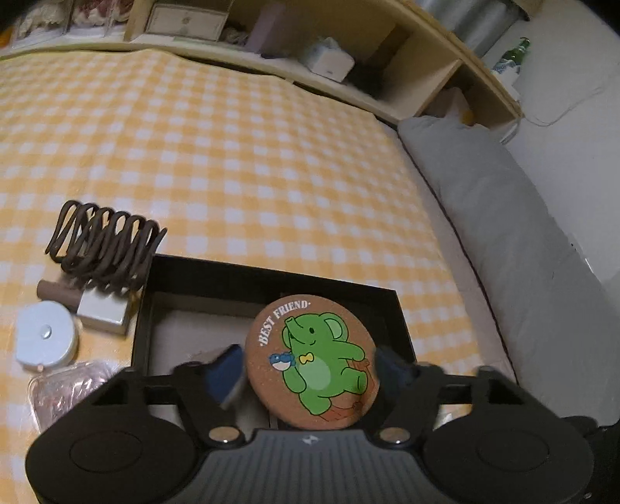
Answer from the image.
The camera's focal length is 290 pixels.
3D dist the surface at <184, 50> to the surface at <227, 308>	52.6 cm.
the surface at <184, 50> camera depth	38.5 cm.
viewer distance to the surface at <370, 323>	23.6 cm.
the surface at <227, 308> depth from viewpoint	22.7 cm.
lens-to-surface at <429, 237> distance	46.1 cm.
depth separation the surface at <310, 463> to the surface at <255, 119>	33.6 cm.
